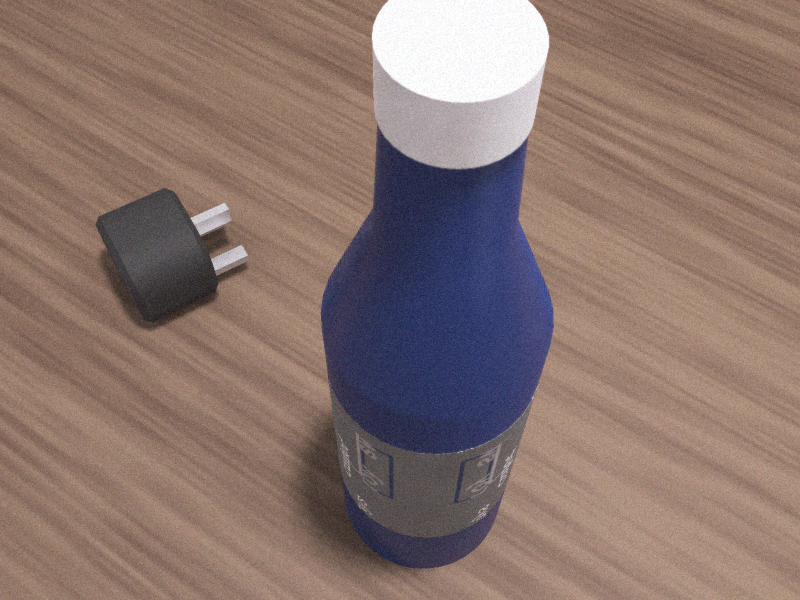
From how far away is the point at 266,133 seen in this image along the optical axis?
44.6 cm

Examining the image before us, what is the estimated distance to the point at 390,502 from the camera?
0.922 feet

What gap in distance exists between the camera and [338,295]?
22.1cm

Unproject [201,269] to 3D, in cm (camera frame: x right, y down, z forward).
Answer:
(-8.0, -1.2, 37.0)

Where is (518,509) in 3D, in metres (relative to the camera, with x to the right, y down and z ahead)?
(0.045, 0.080, 0.350)

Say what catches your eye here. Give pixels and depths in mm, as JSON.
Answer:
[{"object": "charger", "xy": [166, 252], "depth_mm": 362}]

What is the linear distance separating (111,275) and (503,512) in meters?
0.198

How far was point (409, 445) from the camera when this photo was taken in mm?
237

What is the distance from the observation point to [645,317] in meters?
0.394

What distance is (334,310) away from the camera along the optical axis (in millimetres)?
224

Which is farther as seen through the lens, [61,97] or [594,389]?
[61,97]

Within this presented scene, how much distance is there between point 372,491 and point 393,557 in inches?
2.45

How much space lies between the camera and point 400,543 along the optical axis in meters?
0.315

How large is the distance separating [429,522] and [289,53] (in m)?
0.279

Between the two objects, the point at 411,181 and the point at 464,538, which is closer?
the point at 411,181

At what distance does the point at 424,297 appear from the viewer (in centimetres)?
19.7

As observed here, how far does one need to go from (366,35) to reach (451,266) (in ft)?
1.057
